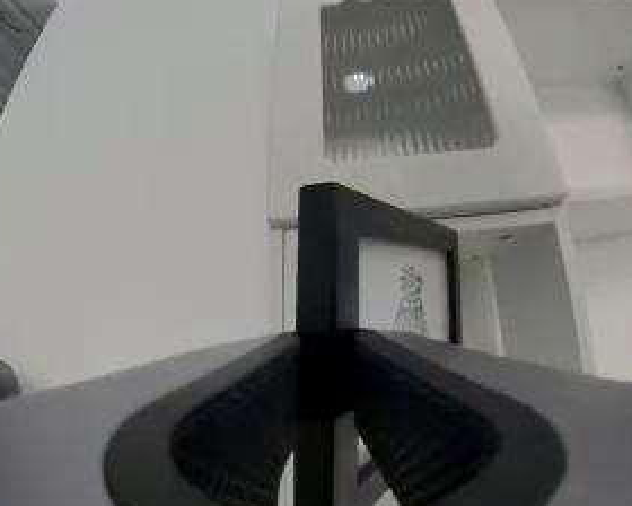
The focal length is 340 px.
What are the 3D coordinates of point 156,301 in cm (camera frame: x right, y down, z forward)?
(-29.3, 9.8, 61.5)

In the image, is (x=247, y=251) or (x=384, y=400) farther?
(x=247, y=251)

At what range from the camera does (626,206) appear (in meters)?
0.318

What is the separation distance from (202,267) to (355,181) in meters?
0.391

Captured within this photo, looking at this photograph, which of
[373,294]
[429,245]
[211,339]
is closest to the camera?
[373,294]

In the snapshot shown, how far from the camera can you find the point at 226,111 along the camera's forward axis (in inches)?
26.29

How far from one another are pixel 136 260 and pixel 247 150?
12.24 inches

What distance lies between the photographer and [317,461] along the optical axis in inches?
4.43

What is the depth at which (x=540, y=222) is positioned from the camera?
0.291 meters

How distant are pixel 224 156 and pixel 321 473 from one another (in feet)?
2.040

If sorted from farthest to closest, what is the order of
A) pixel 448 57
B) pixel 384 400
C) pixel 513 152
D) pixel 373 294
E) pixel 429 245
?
pixel 448 57 > pixel 513 152 > pixel 429 245 > pixel 373 294 > pixel 384 400

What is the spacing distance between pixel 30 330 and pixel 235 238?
557 millimetres

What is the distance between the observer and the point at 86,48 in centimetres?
84.4

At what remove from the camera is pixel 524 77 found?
0.302 m

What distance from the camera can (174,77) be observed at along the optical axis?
722 mm

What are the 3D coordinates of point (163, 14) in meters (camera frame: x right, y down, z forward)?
(-0.470, -0.683, 0.798)

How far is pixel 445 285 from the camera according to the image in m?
0.186

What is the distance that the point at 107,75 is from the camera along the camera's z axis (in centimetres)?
78.4

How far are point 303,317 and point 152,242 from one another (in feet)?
2.023

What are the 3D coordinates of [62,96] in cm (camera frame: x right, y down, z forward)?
(-77.7, -43.0, 81.4)

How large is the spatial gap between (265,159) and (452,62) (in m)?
0.395

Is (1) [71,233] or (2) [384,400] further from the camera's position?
(1) [71,233]

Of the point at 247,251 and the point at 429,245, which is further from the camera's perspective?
the point at 247,251
